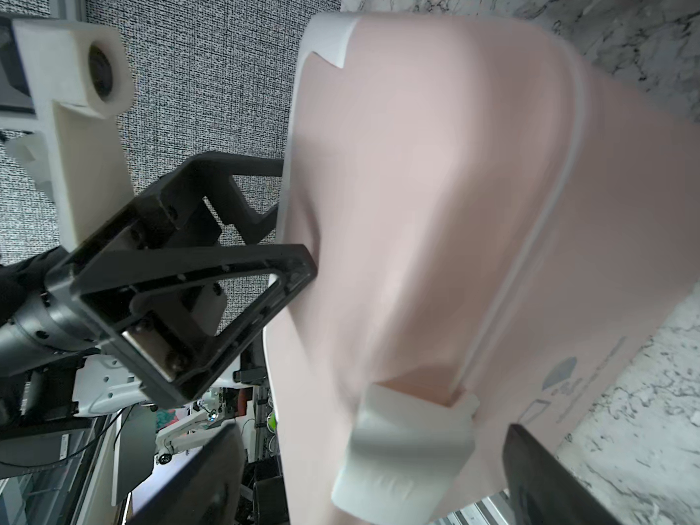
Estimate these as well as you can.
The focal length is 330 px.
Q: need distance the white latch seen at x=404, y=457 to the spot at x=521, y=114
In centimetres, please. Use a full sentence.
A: distance from the white latch seen at x=404, y=457 to the spot at x=521, y=114 is roughly 8.4cm
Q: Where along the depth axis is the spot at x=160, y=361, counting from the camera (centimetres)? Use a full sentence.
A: Along the camera's viewing axis, the spot at x=160, y=361 is 13.5cm out.
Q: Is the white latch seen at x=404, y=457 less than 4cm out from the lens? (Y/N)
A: N
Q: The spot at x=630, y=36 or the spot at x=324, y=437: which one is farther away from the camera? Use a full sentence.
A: Of the spot at x=630, y=36 and the spot at x=324, y=437, the one with the larger depth is the spot at x=630, y=36.
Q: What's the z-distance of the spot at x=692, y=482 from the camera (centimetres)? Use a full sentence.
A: Along the camera's viewing axis, the spot at x=692, y=482 is 13.8cm out.
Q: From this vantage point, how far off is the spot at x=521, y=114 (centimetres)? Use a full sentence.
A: In camera coordinates, the spot at x=521, y=114 has a depth of 6.1cm.
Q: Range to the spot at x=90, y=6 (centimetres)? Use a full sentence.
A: The range from the camera to the spot at x=90, y=6 is 52.0cm.
